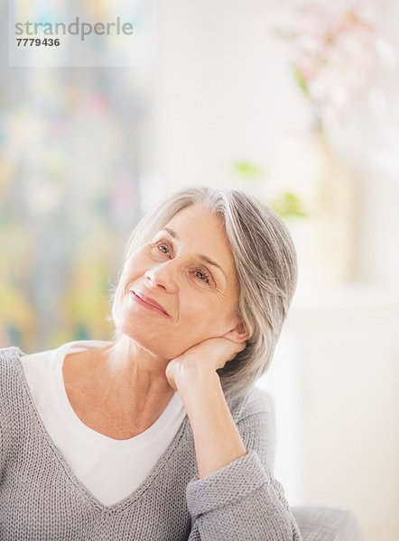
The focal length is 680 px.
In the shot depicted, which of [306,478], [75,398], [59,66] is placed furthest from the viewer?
[59,66]

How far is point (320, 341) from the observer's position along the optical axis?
7.82 feet

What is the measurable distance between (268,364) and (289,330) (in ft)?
2.64

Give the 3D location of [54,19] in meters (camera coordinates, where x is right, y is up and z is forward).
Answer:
(-0.59, 1.02, 2.76)

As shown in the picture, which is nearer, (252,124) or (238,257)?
(238,257)

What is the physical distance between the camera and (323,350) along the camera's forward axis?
2385 mm

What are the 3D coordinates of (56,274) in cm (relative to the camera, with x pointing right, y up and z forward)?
(-61, -2, 289)

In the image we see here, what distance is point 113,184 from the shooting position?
2955mm

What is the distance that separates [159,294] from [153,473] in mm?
368

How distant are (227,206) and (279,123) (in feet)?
5.48

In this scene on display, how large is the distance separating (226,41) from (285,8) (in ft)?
1.04

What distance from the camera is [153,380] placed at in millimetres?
1472

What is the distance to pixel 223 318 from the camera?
1455 millimetres

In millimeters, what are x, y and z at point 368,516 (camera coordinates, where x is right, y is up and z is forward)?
(594, -863, 2400)

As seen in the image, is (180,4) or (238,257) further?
(180,4)

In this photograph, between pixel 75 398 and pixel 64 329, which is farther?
pixel 64 329

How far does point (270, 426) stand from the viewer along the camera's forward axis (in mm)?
1564

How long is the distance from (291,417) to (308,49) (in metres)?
1.38

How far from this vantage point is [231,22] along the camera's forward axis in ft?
9.84

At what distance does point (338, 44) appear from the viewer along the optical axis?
103 inches

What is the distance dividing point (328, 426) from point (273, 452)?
0.90 metres

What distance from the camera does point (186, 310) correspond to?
1382 millimetres

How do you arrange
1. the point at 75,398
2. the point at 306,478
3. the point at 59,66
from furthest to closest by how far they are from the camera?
1. the point at 59,66
2. the point at 306,478
3. the point at 75,398
